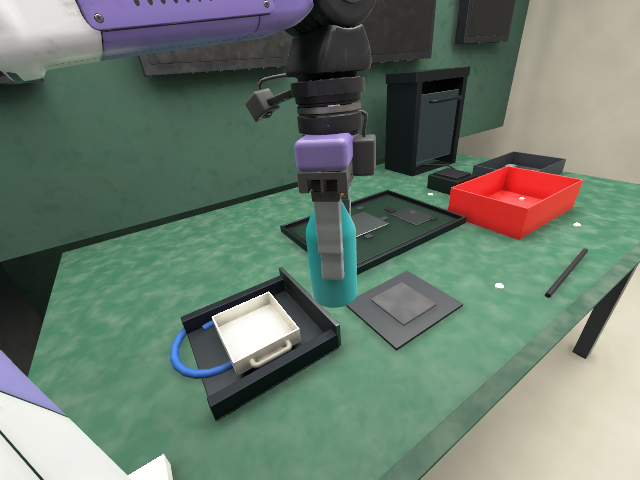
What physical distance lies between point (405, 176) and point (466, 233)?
1.950 ft

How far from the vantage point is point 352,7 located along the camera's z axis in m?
0.231

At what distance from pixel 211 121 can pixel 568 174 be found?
1.523 metres

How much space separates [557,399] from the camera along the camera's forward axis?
125.8 centimetres

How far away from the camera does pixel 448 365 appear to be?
1.699ft

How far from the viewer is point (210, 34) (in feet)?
0.630

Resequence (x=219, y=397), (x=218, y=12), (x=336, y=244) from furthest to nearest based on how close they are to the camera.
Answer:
(x=219, y=397)
(x=336, y=244)
(x=218, y=12)

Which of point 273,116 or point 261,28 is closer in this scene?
point 261,28

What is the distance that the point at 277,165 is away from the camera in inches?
54.94

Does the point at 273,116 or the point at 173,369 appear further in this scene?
the point at 273,116

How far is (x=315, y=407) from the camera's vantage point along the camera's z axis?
0.471 m

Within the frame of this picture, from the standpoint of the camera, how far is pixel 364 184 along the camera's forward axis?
4.511 ft

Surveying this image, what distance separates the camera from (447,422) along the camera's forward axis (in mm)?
431

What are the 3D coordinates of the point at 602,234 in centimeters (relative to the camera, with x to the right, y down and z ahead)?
(80.8, -1.6, 84.6)

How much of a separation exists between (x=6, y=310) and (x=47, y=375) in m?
1.201

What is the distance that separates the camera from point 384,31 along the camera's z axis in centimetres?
134.3

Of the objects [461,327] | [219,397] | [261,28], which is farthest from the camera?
[461,327]

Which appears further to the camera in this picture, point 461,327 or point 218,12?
point 461,327

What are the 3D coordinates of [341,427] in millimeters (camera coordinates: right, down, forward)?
(32, 280, 441)

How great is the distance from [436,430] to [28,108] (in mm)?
1322

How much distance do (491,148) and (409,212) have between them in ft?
7.366

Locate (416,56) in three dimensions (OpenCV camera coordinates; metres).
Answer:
(0.489, -0.930, 1.499)

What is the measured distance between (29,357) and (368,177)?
1819 mm
